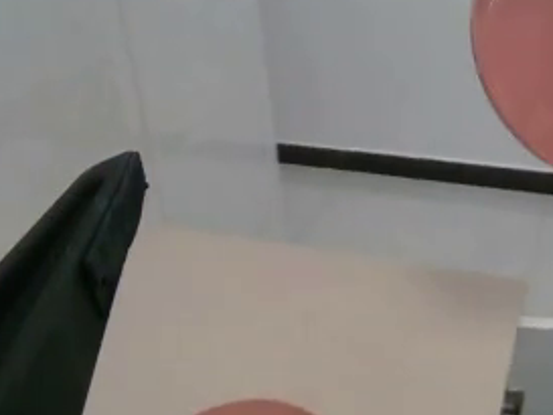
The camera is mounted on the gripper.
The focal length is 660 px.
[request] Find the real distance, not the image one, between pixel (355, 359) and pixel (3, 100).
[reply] 0.467 m
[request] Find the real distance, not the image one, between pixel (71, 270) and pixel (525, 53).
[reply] 0.428 m
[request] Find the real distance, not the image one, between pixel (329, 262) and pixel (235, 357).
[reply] 0.177 m
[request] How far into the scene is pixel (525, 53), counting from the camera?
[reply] 0.456 m
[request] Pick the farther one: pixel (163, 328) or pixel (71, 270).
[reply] pixel (163, 328)
